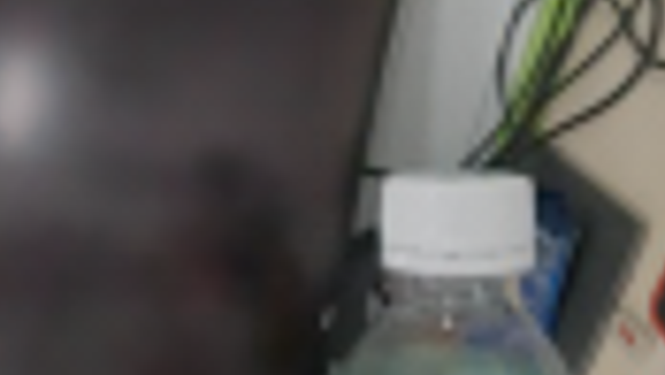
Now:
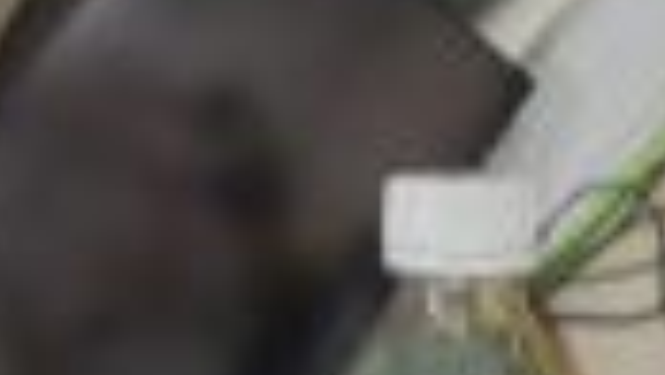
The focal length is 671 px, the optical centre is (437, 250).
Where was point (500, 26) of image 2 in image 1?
out of view
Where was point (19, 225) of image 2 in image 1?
out of view
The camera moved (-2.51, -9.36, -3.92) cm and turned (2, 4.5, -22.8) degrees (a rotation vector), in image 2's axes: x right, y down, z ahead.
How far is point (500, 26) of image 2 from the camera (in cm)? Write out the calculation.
In image 1: out of view, so can't triangulate
Estimated depth ≈ 51.9 cm
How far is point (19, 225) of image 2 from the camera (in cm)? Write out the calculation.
In image 1: out of view, so can't triangulate
Estimated depth ≈ 37.1 cm
